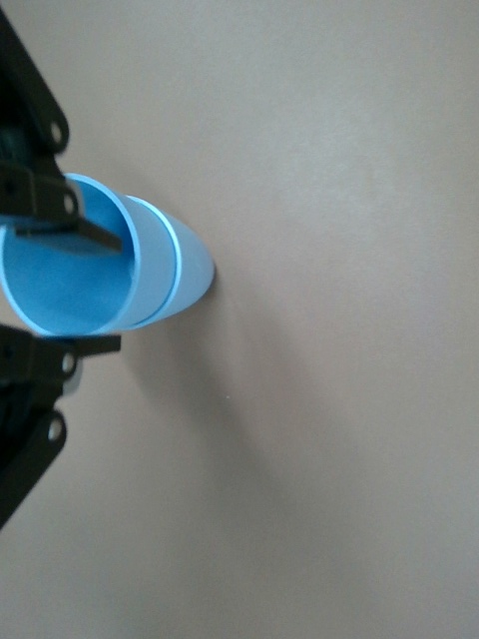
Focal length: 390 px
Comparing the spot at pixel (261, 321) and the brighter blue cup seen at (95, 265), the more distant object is the spot at pixel (261, 321).
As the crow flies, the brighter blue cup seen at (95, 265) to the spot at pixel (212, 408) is 16.0 cm.
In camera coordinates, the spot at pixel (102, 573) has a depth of 36.3 cm.
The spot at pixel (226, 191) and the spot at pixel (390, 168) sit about 13.0 cm from each other.
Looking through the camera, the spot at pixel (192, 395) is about 33.5 cm away.
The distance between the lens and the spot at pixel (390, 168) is 29.2 cm.
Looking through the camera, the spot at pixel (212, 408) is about 33.1 cm away.
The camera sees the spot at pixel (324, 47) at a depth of 29.9 cm.
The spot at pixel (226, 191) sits 32.0 cm from the camera.
